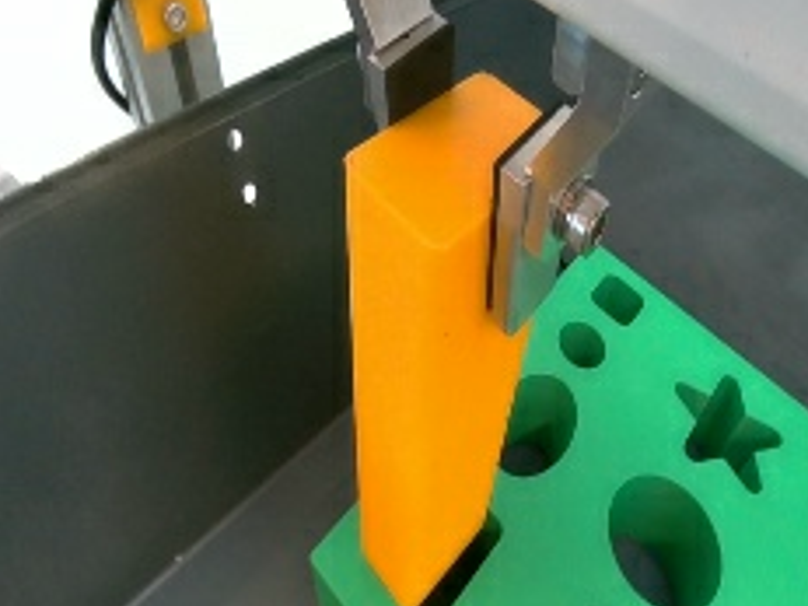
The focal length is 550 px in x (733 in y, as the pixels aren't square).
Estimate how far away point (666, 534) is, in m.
0.29
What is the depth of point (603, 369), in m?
0.30
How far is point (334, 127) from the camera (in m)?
0.27
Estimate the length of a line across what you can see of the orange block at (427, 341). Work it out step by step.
Real span: about 4.9 cm
Edge pixels: (353, 338), (521, 346)
Apparent span = sqrt((521 - 353)^2 + (346 - 338)^2) = 168 px
